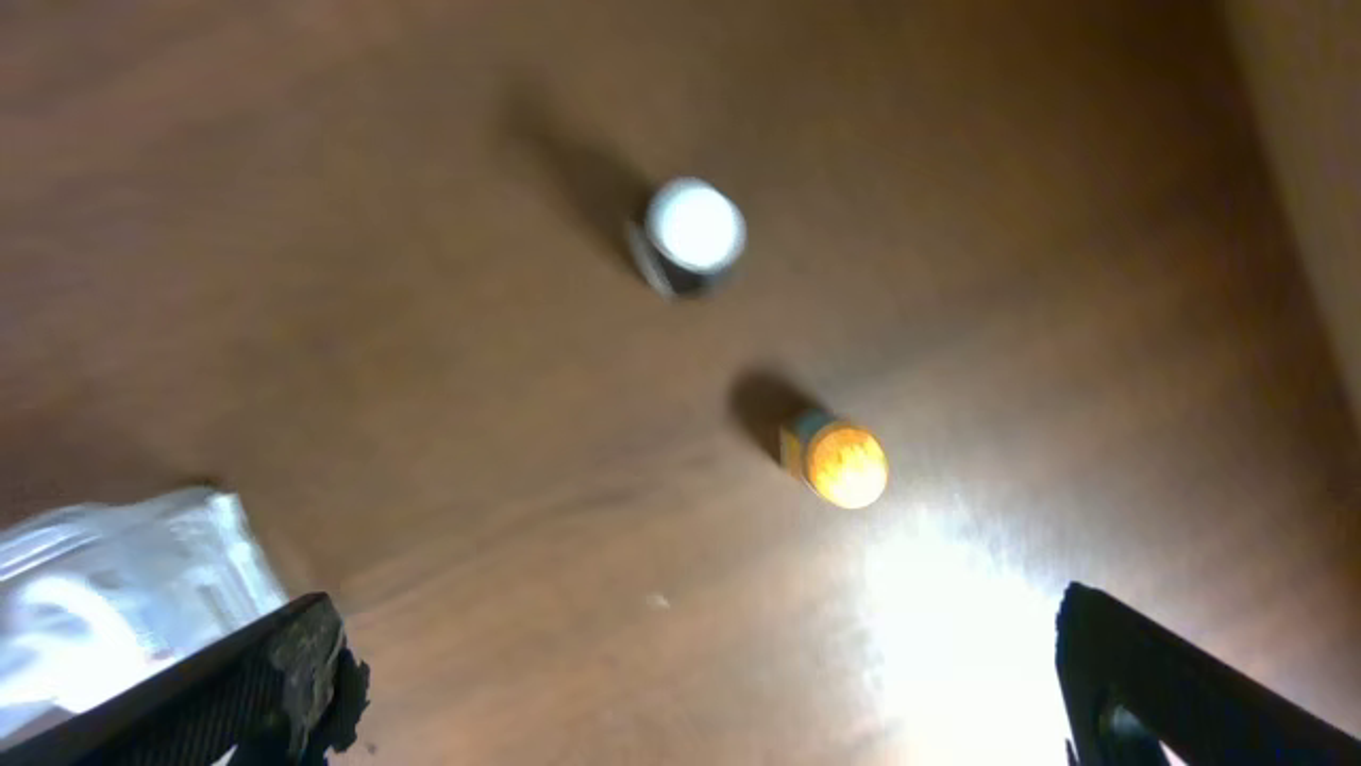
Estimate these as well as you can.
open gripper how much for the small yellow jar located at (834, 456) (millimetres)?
38
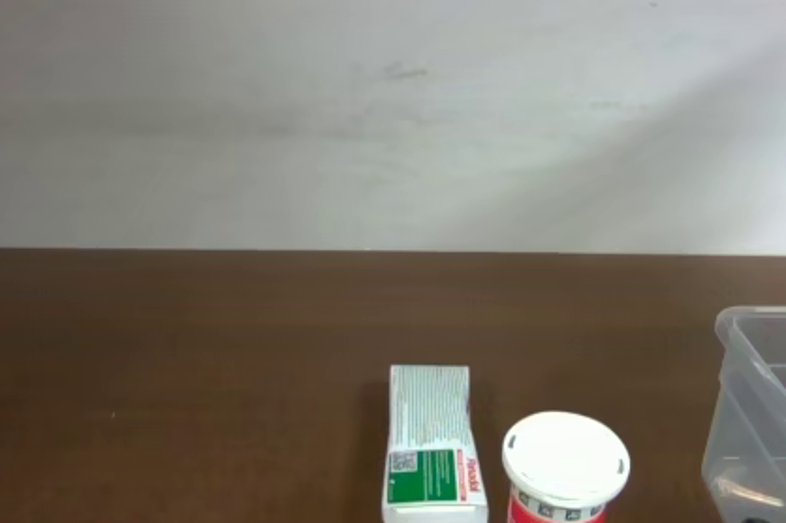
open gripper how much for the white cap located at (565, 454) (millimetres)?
33
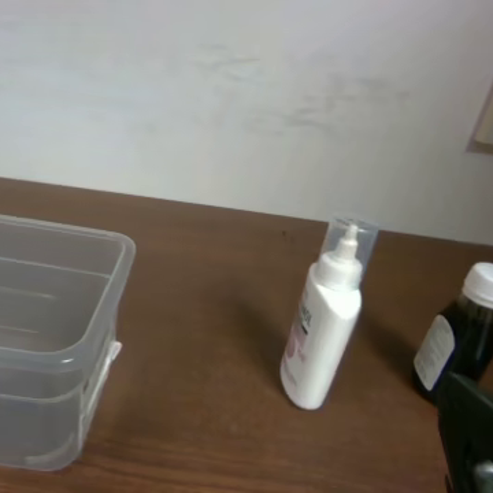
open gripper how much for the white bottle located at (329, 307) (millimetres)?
37
